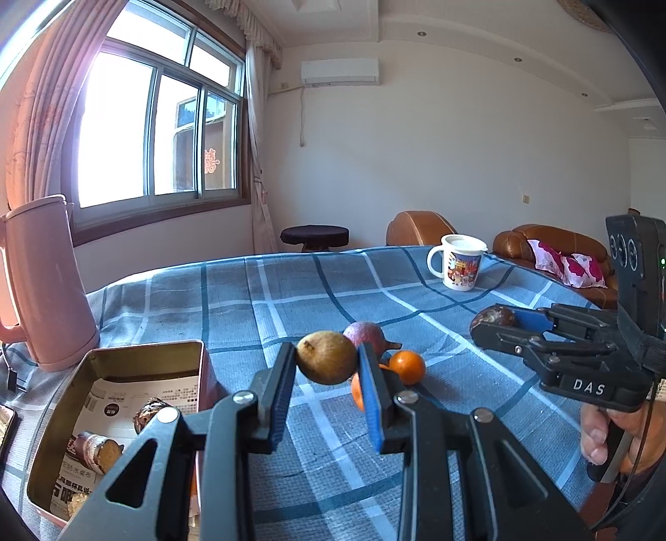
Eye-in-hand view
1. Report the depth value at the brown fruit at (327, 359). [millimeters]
Its depth is about 106 mm.
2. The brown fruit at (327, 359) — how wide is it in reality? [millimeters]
roughly 27 mm
